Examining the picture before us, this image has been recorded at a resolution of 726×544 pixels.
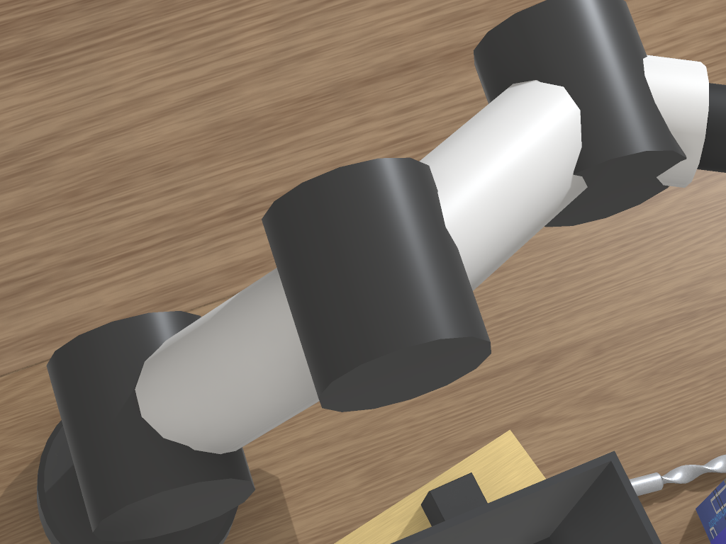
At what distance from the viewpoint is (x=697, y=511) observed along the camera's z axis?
154.6 cm

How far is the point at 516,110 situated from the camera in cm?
131.4

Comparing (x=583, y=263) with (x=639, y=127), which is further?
(x=583, y=263)

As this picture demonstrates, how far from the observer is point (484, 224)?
1.26m

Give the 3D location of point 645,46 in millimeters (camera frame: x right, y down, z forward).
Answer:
(325, -260, 2639)

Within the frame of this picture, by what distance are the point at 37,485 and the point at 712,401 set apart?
464 millimetres

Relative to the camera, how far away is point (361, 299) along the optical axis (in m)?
1.20

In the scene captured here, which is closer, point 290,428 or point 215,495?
point 215,495

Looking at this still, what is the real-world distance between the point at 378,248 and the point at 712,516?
0.42 meters

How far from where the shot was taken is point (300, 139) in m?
2.53

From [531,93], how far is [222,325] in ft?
0.74

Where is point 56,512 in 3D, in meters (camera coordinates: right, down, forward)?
(-0.193, 0.152, 1.447)

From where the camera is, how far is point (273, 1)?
2.59m

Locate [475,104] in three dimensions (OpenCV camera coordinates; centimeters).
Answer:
(12.6, -18.8, 257.7)

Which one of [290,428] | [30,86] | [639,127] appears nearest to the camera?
[639,127]

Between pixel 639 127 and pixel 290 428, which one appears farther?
pixel 290 428

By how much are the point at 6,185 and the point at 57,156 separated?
0.06 meters

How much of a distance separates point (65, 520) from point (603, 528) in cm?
33.7

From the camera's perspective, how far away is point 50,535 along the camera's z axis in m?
1.46

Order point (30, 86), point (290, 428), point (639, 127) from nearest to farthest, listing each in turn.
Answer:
point (639, 127), point (290, 428), point (30, 86)

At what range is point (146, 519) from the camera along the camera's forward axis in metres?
1.35

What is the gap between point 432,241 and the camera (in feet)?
4.01

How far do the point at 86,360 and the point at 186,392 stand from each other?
76 mm
